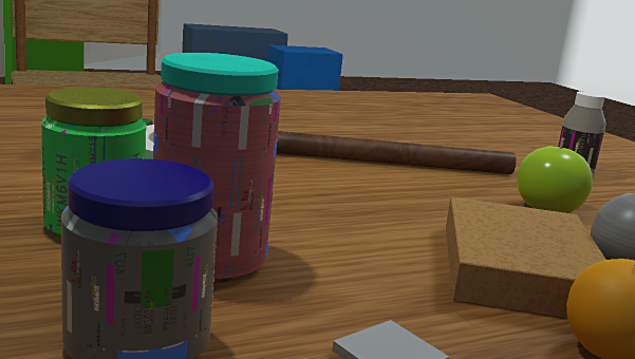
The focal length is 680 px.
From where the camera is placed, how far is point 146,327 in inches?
12.93

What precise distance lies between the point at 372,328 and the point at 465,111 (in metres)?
0.769

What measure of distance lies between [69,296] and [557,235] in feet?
1.161

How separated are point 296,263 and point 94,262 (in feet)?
0.641

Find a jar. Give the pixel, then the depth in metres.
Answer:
(137, 266), 0.317 metres

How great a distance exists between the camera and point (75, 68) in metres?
2.485

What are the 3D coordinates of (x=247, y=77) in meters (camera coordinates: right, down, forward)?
(-0.042, -0.061, 0.410)

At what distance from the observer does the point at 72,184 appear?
1.070ft

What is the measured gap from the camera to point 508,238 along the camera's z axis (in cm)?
50.1

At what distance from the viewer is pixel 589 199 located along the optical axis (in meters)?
0.716

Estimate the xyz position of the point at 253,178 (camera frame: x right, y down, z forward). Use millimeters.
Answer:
(-41, 0, 432)

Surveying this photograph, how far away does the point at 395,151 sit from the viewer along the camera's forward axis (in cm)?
75.0

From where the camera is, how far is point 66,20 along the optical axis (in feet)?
6.675

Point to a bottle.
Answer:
(584, 127)

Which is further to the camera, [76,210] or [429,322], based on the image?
[429,322]

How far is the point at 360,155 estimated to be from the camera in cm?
75.0

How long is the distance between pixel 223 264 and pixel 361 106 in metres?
0.661
